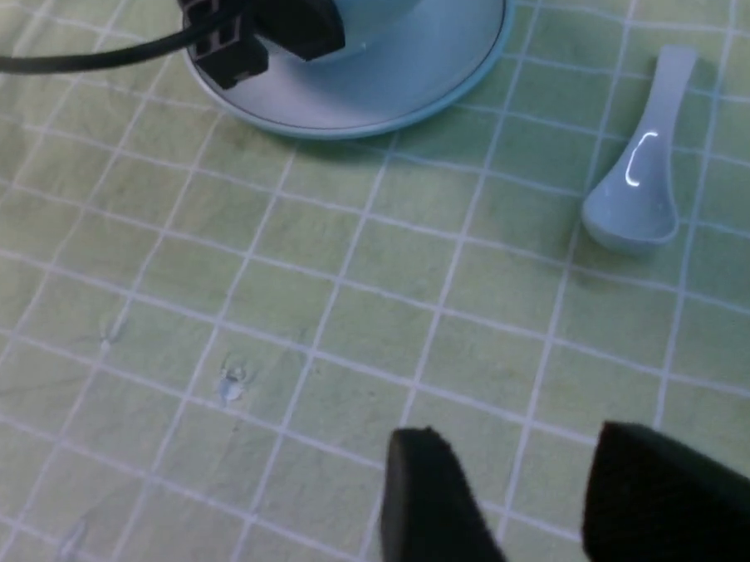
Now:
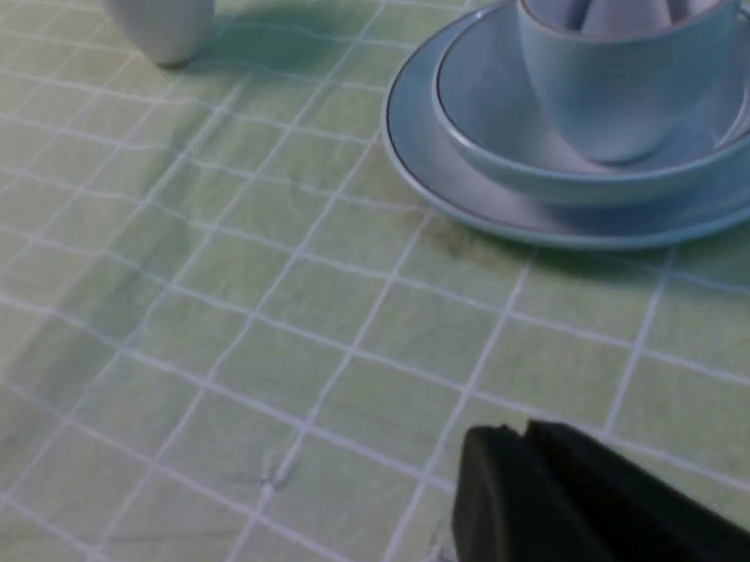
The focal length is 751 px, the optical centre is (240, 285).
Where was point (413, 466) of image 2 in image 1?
[210, 315]
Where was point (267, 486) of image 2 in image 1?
[105, 342]
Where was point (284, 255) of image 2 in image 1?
[107, 153]
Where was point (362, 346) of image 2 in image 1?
[172, 227]
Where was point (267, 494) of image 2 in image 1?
[104, 348]
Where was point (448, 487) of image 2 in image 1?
[234, 328]
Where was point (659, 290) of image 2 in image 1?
[384, 167]
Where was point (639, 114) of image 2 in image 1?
[363, 33]
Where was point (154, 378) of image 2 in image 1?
[6, 266]
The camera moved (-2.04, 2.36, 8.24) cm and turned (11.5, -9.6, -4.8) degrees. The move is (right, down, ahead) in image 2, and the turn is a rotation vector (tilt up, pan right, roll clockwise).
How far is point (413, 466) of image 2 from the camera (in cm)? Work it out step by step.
Same point in image 1: (210, 315)
Lens distortion: small
Corrected for the turn = (210, 315) rotated by (-11.5, 9.6, 4.8) degrees = (329, 473)
Parallax in x = 329 - 413 = -84 px
Pixels from centre = 329 - 240 = 89 px
Depth = (focal length * move right - pixels from centre * move ahead) / parallax = (751 * (-2.04) - 89 * 8.24) / (-84) = (-1532.04 - 733.36) / (-84) = -2265.4 / (-84) = 27.0 cm
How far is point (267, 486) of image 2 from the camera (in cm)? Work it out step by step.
Same point in image 1: (105, 342)
Lens distortion: small
Corrected for the turn = (105, 342) rotated by (-11.5, 9.6, 4.8) degrees = (219, 489)
Parallax in x = 219 - 267 = -48 px
Pixels from centre = 219 - 240 = -21 px
Depth = (focal length * move right - pixels from centre * move ahead) / parallax = (751 * (-2.04) - (-21) * 8.24) / (-48) = (-1532.04 - (-173.04)) / (-48) = -1359 / (-48) = 28.3 cm
